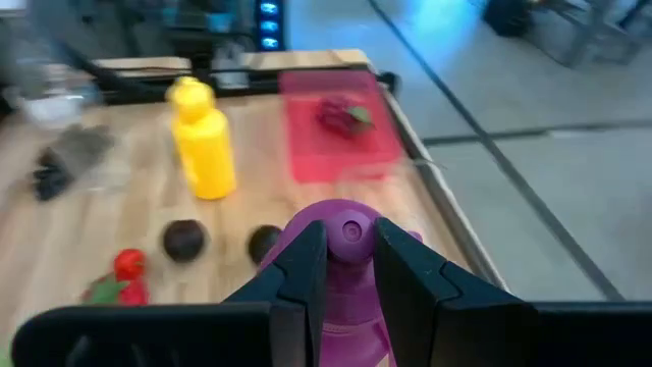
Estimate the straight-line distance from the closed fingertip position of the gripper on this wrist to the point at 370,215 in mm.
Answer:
9

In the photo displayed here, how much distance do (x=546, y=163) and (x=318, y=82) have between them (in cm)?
182.3

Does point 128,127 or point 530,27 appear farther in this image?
point 530,27

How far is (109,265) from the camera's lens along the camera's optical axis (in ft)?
1.44

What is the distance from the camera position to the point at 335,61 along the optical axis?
85.8cm

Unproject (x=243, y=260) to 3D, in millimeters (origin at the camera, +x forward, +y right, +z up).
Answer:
(461, -112, -110)

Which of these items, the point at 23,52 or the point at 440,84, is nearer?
the point at 23,52

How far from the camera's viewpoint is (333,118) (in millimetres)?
640

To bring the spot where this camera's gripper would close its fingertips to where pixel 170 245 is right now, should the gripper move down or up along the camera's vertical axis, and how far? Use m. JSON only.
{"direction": "down", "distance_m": 0.062}

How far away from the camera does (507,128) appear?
2159 millimetres

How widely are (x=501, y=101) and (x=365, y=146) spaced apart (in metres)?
2.17

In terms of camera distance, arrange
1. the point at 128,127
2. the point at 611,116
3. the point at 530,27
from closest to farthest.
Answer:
the point at 128,127
the point at 611,116
the point at 530,27

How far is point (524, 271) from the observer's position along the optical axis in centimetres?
144.1

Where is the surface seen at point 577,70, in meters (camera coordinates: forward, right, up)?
(2.790, 2.147, 0.937)

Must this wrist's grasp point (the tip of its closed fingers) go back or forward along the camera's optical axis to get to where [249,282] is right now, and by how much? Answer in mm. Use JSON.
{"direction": "back", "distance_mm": 43}

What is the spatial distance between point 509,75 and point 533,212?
57.28 inches

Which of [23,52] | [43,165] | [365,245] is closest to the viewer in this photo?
[365,245]

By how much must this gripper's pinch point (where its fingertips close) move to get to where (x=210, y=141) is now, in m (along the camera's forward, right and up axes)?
(0.332, -0.162, 0.072)

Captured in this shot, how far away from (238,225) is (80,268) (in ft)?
0.69

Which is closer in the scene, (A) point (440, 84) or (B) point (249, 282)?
(B) point (249, 282)

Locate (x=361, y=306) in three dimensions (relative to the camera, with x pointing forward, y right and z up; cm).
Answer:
(11.1, 1.2, -4.2)

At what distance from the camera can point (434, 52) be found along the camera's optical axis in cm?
283.7

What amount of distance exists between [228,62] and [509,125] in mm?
2048

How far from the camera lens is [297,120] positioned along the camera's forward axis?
678mm

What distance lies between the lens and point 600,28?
2.71 m

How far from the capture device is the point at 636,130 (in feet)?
7.37

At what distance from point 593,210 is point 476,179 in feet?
2.01
